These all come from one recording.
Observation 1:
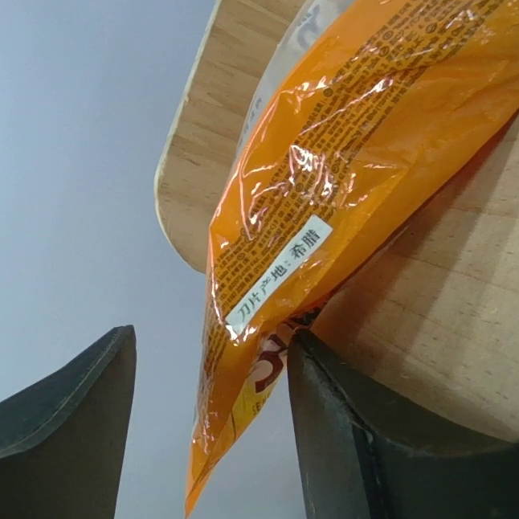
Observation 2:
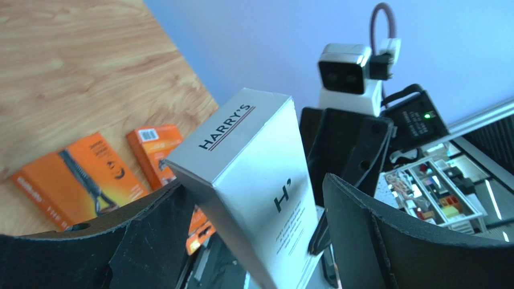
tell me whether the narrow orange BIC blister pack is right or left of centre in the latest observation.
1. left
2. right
1
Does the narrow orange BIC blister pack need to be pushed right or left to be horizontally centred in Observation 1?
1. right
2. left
2
